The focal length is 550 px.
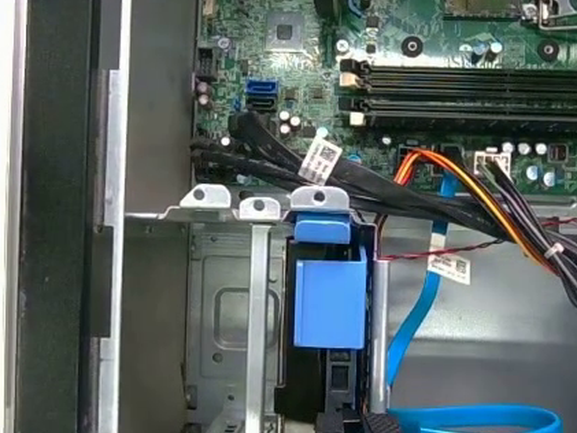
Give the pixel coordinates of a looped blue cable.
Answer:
(473,432)

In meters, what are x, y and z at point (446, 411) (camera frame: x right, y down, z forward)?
(0.050, 0.061, 0.166)

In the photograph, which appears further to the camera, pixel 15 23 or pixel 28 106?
pixel 15 23

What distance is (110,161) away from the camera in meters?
0.159

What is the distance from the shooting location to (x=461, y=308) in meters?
0.314

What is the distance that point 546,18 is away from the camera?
0.958ft

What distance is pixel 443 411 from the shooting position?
0.166 meters

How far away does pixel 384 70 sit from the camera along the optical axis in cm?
29.7

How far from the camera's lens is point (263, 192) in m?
0.311

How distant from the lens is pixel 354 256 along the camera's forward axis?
172 millimetres

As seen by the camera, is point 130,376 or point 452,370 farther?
point 452,370

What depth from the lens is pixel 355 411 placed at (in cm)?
16.5

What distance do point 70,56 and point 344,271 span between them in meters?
0.098

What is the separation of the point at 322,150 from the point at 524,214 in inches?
3.85

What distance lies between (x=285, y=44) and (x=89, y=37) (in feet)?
0.559

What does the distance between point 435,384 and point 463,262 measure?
9.7cm

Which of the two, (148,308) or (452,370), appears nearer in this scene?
(148,308)

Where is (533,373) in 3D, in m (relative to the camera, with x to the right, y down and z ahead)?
(0.144, 0.092, 0.308)
